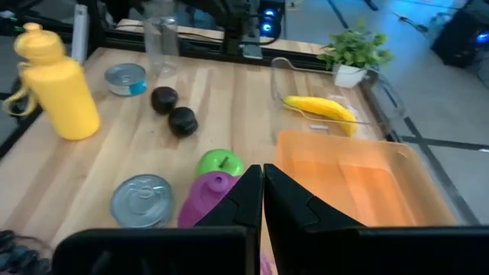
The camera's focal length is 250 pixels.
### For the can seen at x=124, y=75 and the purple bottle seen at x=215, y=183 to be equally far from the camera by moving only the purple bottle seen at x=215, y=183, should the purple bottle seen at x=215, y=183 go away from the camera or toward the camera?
away from the camera

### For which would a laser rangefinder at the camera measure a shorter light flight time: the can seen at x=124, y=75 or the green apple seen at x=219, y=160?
the green apple

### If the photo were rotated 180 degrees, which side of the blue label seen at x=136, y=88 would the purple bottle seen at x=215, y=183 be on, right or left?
left

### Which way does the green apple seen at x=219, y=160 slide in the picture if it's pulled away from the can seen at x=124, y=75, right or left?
right

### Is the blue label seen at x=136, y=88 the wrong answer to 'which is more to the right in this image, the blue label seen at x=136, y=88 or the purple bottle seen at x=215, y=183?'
yes

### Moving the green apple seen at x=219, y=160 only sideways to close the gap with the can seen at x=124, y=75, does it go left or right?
left

